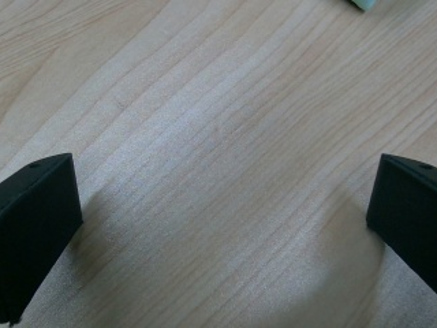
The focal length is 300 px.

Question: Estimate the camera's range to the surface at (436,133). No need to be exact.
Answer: Around 11 cm.

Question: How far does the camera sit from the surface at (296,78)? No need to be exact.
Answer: Around 12 cm.

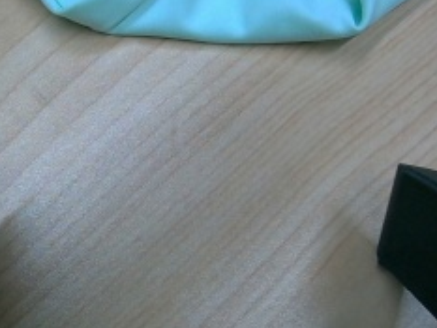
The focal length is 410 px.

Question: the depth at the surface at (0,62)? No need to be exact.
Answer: Around 11 cm.

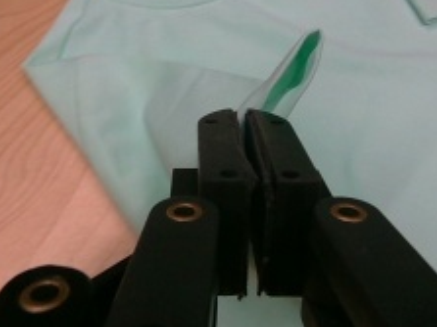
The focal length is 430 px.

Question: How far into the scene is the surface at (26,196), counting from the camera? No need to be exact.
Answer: Around 17 cm.

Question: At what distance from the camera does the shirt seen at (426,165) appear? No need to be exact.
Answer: Around 17 cm.

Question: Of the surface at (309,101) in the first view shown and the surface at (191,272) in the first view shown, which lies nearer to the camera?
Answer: The surface at (191,272) in the first view shown.

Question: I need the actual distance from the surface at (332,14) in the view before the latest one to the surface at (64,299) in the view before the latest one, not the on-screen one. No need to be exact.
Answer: Around 11 cm.

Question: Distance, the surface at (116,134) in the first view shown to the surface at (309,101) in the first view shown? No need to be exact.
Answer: Around 7 cm.

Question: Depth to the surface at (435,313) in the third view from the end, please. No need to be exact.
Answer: Around 9 cm.

